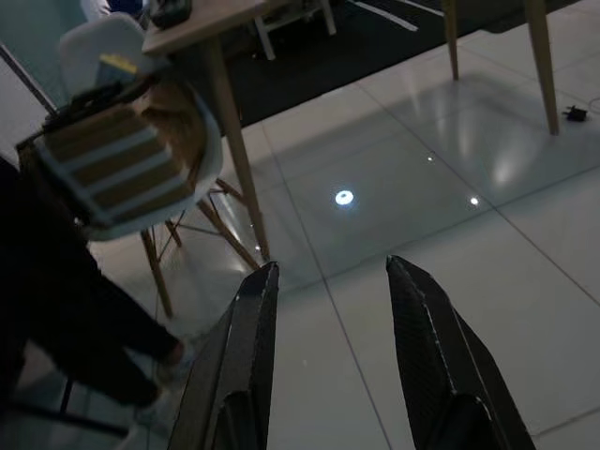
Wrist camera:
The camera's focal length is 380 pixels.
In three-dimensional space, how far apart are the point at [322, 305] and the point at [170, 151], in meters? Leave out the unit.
0.549
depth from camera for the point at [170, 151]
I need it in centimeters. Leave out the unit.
80.5
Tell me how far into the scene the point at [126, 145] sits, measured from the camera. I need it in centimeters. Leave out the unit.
76.6
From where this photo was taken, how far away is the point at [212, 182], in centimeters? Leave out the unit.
88.6
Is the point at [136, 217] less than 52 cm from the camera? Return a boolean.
false
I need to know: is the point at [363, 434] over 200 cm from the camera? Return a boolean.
false
